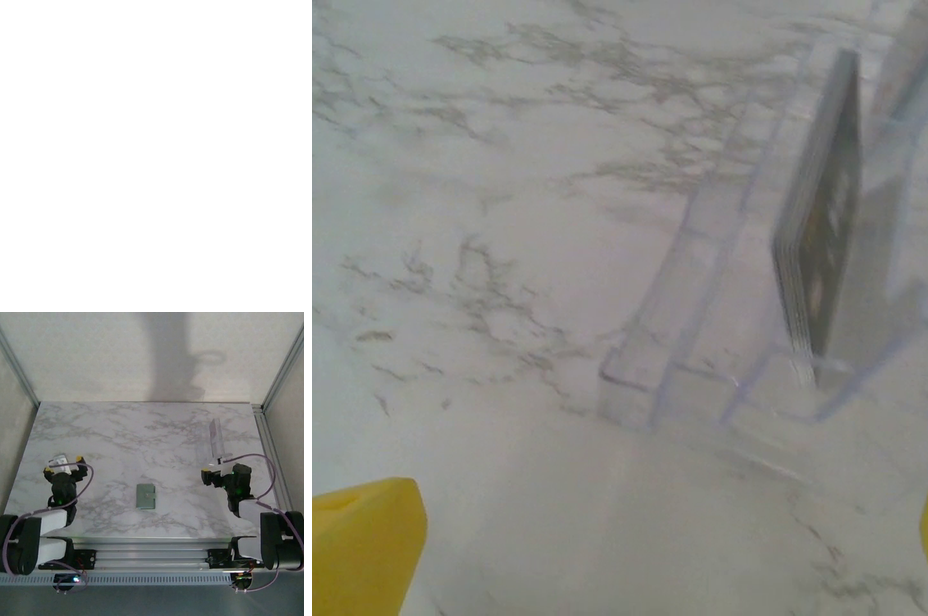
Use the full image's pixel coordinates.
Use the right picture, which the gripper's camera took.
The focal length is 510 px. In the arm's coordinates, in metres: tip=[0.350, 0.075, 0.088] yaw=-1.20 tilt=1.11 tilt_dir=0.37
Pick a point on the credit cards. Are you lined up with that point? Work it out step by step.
Credit cards: at (824, 245)
Going straight down, the gripper lands at: (674, 587)
Offset right in the image ≈ 0.040 m
Offset up in the image ≈ 0.066 m
Image right, in the arm's axes = (cos(yaw), sin(yaw)) = (cos(-1.20), sin(-1.20)) = (0.362, -0.932)
Image up, in the arm's axes = (-sin(yaw), cos(yaw)) = (0.932, 0.362)
Move = offset right × image right + offset up × image up = 0.040 × (0.362, -0.932) + 0.066 × (0.932, 0.362) = (0.076, -0.013) m
Target = tip + move = (0.350, 0.075) + (0.076, -0.013) = (0.426, 0.062) m
Length of the move = √(0.076² + (-0.013)²) = 0.077 m
Lined up (within 0.02 m)? 0.077 ≥ 0.02, so no
